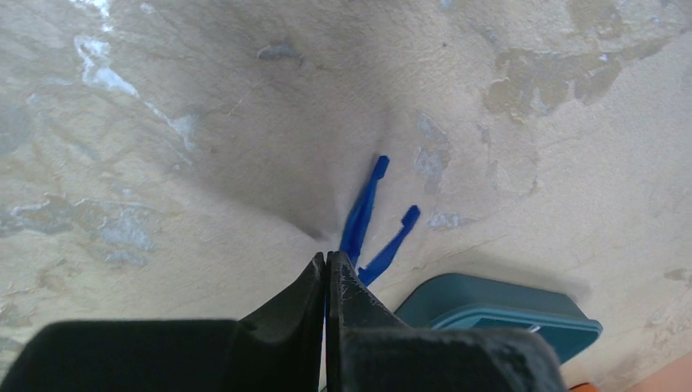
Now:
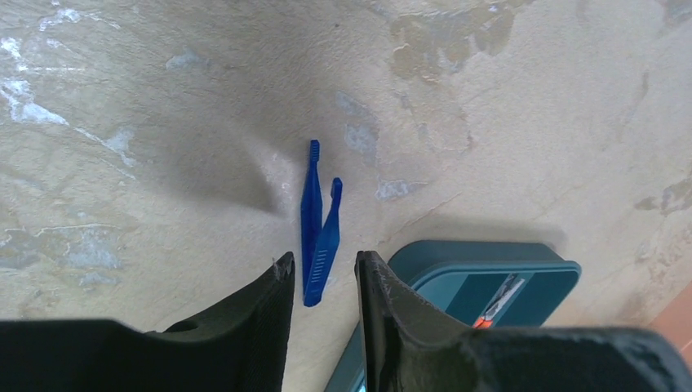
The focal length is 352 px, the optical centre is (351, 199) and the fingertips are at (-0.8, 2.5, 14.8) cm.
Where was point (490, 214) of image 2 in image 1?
[527, 259]
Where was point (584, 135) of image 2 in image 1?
[643, 199]
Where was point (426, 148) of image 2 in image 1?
[489, 185]
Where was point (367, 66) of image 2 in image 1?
[461, 93]
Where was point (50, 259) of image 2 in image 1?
[82, 230]
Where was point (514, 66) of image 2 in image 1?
[603, 119]
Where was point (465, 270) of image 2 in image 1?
[495, 315]
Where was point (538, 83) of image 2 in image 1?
[618, 141]
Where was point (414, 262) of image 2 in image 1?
[445, 296]
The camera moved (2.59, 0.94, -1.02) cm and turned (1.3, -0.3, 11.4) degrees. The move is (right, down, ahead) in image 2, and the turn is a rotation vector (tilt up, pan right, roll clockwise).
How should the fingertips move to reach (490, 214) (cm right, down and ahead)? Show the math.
Match in image 1: (527, 259)
Lens distortion: small
Without the rotation = (527, 259) rotated by (-1.3, 0.3, -11.4) degrees = (539, 231)
Disparity in x = 539 - 490 = 49 px
Pixels from centre = 539 - 351 = 188 px
Depth = (focal length * move right - pixels from centre * move ahead) / disparity = (352 * 2.59 - 188 * (-1.02)) / 49 = (911.68 - (-191.76)) / 49 = 1103.44 / 49 = 22.5 cm
Right of the camera = (x - centre x) * depth / focal length = (490 - 351) * 22.5 / 352 = 8.9 cm
Down from the camera = (y - centre y) * depth / focal length = (214 - 199) * 22.5 / 352 = 1.0 cm
From the fingertips = (right, down, depth) - fingertips = (8.9, 1.0, 22.5) - (-0.8, 2.5, 14.8) = (9.7, -1.5, 7.7) cm
Between the fingers? no
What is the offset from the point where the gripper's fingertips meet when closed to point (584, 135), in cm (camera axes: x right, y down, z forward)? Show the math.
Match in image 1: (643, 199)
Lens distortion: small
Without the rotation = (643, 199) rotated by (-1.3, 0.3, -11.4) degrees = (641, 149)
Disparity in x = 641 - 584 = 57 px
Pixels from centre = 641 - 351 = 290 px
Depth = (focal length * move right - pixels from centre * move ahead) / disparity = (352 * 2.59 - 290 * (-1.02)) / 57 = (911.68 - (-295.8)) / 57 = 1207.48 / 57 = 21.2 cm
Right of the camera ~ 14.3 cm
Down from the camera ~ -3.9 cm
From the fingertips = (right, down, depth) - fingertips = (14.3, -3.9, 21.2) - (-0.8, 2.5, 14.8) = (15.1, -6.4, 6.4) cm
Between the fingers? no
